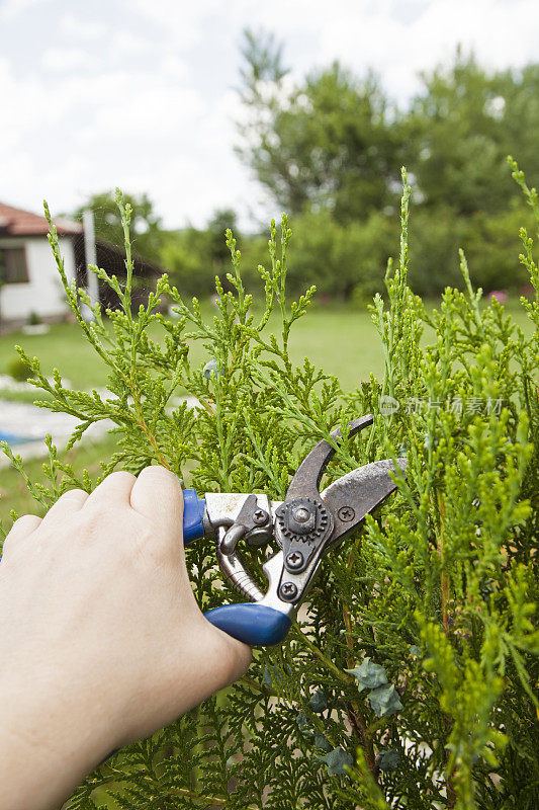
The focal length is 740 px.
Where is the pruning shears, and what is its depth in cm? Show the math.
Position in the image: (290, 534)
Opposite edges: (205, 615), (373, 418)
Apparent span = sqrt((373 - 205)^2 + (615 - 418)^2) = 259 px
Actual span: about 12.3 cm
Depth = focal length * actual span / apparent span = 740 * 12.3 / 259 = 35.1 cm
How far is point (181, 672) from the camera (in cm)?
28.3
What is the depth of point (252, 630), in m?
0.31
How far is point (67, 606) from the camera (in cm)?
28.7
